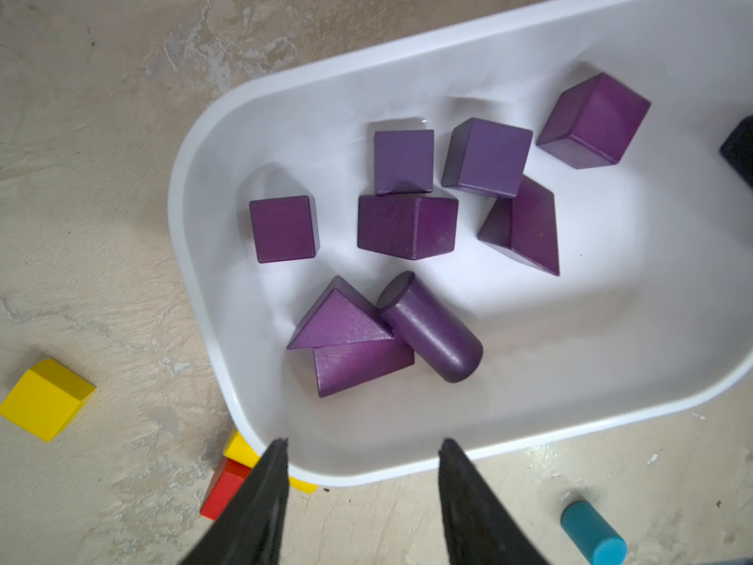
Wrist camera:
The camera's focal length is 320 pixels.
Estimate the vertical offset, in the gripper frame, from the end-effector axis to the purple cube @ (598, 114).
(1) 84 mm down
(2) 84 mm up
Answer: (2)
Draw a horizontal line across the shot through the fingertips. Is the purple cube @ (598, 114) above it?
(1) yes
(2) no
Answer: (1)
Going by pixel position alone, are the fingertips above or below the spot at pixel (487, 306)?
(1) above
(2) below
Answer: (2)
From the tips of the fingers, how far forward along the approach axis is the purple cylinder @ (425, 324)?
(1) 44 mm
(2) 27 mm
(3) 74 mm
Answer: (3)
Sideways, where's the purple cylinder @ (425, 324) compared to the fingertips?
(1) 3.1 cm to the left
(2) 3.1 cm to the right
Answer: (2)
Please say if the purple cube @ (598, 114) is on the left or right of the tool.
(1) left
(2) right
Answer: (2)
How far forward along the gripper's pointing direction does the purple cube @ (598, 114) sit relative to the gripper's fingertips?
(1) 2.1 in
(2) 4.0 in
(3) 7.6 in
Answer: (2)
